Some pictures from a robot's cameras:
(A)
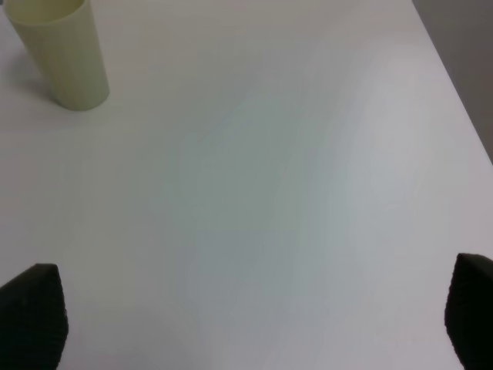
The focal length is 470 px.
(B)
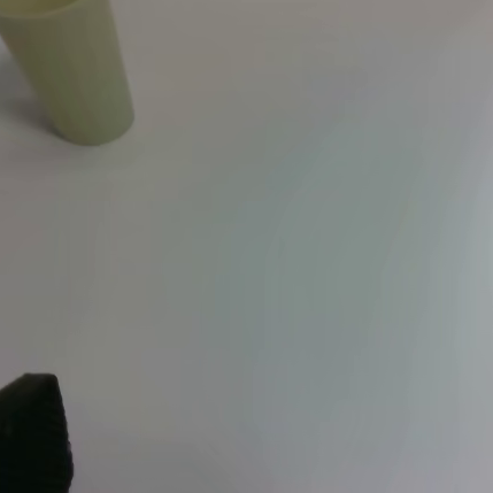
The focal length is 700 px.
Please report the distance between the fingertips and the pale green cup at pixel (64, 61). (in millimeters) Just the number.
305
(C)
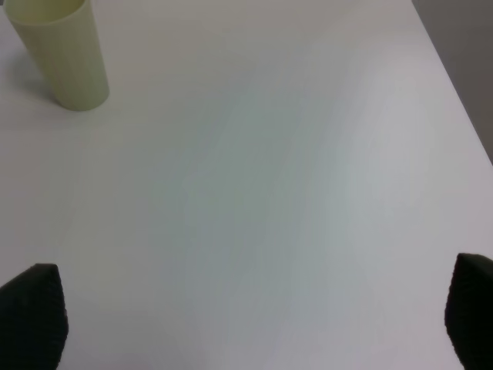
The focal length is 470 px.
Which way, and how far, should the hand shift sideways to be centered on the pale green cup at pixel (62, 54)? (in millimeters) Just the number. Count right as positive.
-134
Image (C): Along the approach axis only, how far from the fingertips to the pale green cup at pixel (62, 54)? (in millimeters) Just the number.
272
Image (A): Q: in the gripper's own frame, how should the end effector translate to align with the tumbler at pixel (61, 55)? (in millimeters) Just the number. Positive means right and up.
[-135, +27]
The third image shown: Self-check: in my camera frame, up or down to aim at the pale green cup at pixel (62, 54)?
up
